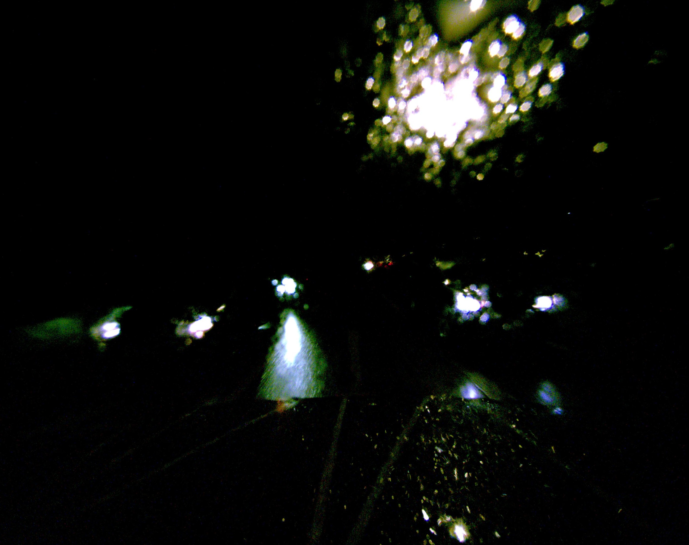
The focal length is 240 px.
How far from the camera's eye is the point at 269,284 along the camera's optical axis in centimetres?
667

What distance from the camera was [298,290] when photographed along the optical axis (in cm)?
1169

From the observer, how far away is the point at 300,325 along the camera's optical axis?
742 centimetres

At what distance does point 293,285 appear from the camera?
1104 centimetres

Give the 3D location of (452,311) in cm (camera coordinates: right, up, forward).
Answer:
(208, -70, 471)

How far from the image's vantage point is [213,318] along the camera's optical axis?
3878 millimetres

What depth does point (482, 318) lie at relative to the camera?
4465mm

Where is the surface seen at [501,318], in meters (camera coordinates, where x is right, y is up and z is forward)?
(2.82, -0.78, 4.39)

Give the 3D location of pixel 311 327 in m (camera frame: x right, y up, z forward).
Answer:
(-0.99, -1.52, 7.04)

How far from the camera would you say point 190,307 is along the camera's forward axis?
4165 mm

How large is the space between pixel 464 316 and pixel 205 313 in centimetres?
453

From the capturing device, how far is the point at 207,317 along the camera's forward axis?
3.81 meters

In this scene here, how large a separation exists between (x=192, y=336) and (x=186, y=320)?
0.27 m

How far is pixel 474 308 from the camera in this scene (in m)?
4.52
